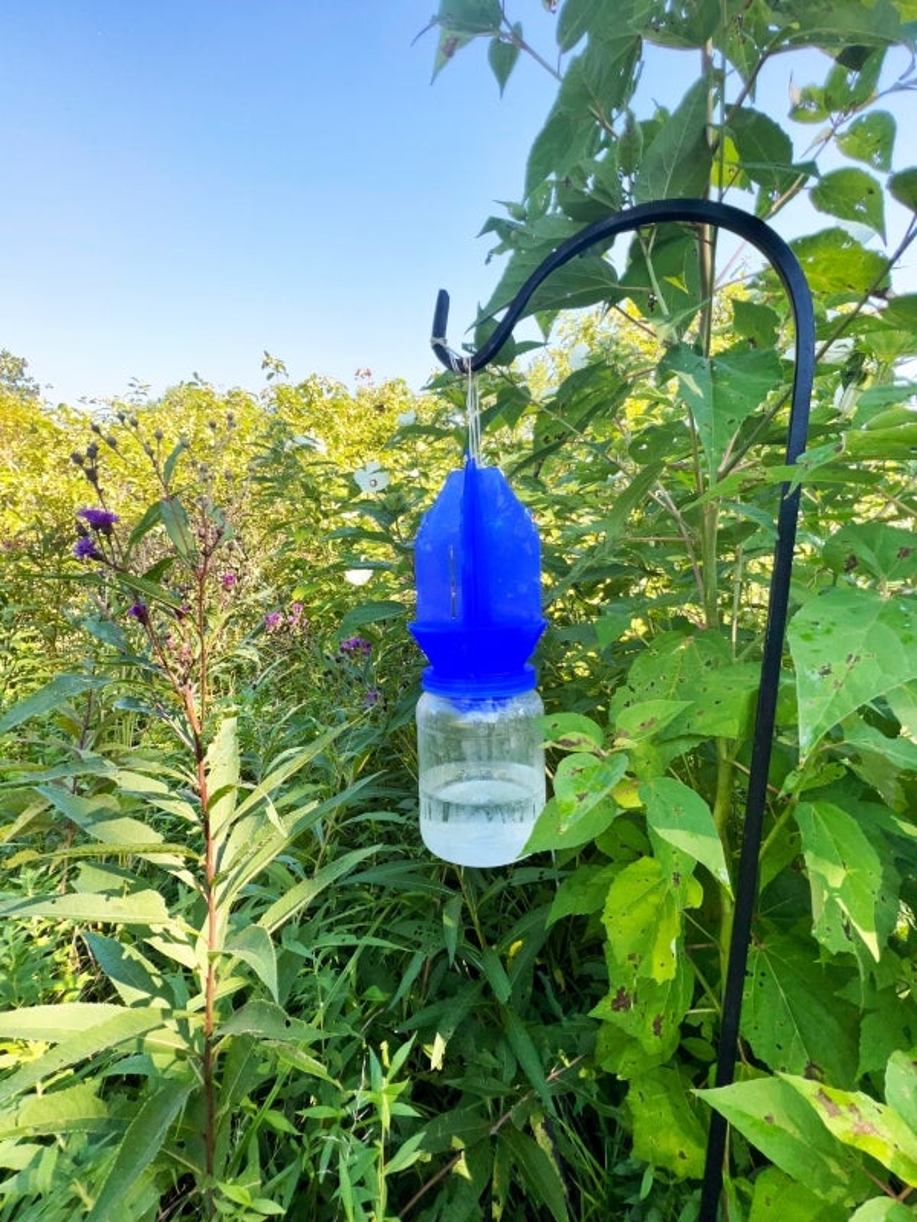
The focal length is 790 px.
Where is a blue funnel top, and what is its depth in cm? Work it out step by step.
Pixel: (477, 587)
Edges: (471, 459), (483, 697)
Size in pixels = √((483 − 471)² + (697 − 459)²) = 238 px
Physical size ≈ 17.3 cm
Distance from the camera = focal length × physical size ÷ size in pixels = 790 × 17.3 ÷ 238 = 57.4 cm
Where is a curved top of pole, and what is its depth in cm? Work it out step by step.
Pixel: (656, 217)
Edges: (442, 290), (809, 294)
Size in pixels = √((809 − 442)² + (294 − 290)²) = 367 px
Physical size ≈ 23.8 cm
Distance from the camera = focal length × physical size ÷ size in pixels = 790 × 23.8 ÷ 367 = 51.2 cm
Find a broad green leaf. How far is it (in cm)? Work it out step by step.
Pixel: (790, 1137)
Edges: (719, 1086), (864, 1195)
Size in pixels = √((864 − 719)² + (1195 − 1086)²) = 181 px
Physical size ≈ 10.6 cm
Distance from the camera = focal length × physical size ÷ size in pixels = 790 × 10.6 ÷ 181 = 46.3 cm
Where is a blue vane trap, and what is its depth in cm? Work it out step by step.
Pixel: (477, 671)
Edges: (471, 457), (480, 863)
Size in pixels = √((480 − 471)² + (863 − 457)²) = 406 px
Physical size ≈ 30.7 cm
Distance from the camera = focal length × physical size ÷ size in pixels = 790 × 30.7 ÷ 406 = 59.7 cm
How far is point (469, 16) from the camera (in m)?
0.658
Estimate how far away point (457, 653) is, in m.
0.562
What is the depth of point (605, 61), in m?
0.600
